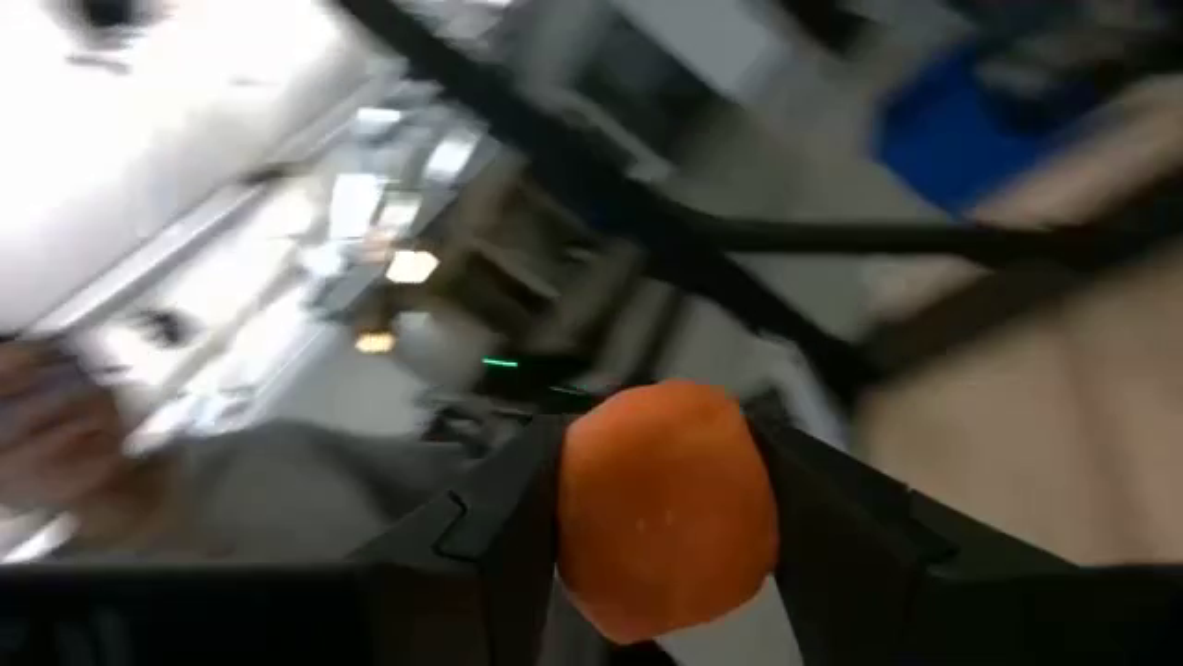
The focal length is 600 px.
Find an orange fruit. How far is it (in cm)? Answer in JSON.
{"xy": [668, 504], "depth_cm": 8.8}
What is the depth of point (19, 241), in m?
2.436
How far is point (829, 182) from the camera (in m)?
3.172
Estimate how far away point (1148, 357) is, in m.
0.357
